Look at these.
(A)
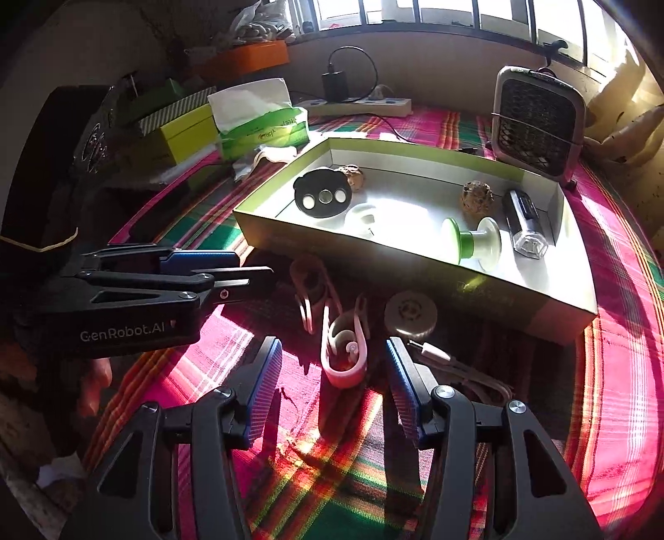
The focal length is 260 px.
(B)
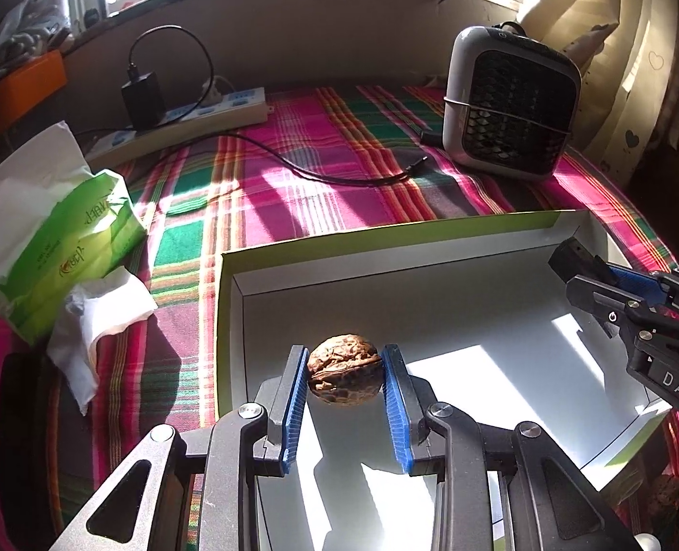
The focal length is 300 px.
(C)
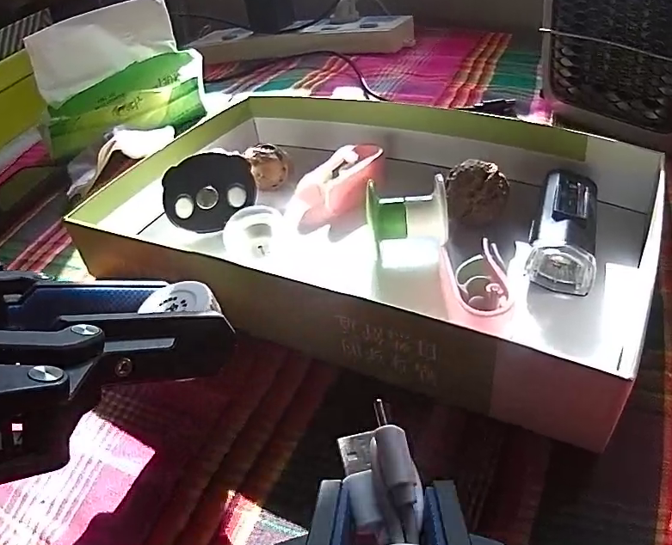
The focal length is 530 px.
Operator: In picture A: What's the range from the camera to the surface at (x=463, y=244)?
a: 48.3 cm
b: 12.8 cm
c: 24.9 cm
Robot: b
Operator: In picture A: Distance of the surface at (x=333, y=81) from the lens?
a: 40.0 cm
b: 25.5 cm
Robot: a
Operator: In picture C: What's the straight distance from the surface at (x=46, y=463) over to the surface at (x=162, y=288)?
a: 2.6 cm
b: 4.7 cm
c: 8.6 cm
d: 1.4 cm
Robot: c
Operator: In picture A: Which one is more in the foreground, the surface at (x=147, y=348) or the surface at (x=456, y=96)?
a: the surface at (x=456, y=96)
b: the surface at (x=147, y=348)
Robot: b
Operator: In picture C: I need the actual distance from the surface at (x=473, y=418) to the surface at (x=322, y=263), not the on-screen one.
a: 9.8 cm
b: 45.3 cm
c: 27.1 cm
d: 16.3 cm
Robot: a
